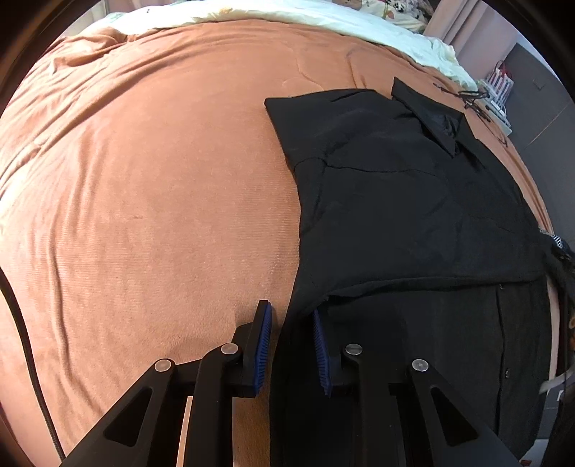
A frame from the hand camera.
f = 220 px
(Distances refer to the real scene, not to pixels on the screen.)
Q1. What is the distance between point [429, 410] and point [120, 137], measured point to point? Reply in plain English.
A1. The Euclidean distance from point [429, 410] to point [120, 137] measures 0.288 m.

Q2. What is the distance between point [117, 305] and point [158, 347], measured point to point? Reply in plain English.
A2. The Euclidean distance from point [117, 305] to point [158, 347] measures 0.040 m.

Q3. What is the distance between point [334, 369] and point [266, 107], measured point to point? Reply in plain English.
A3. The Euclidean distance from point [334, 369] to point [266, 107] measures 0.221 m.

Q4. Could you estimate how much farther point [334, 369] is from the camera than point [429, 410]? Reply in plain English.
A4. The difference in camera distance, point [334, 369] minus point [429, 410], is 0.027 m.

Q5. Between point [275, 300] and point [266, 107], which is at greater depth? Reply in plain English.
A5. Checking point [275, 300] against point [266, 107], the farther from the camera turns out to be point [266, 107].

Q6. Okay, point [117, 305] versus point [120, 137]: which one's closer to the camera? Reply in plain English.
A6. Of point [117, 305] and point [120, 137], the shallower in depth is point [117, 305].

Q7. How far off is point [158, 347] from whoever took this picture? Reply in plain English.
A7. The scene depth at point [158, 347] is 0.105 m.

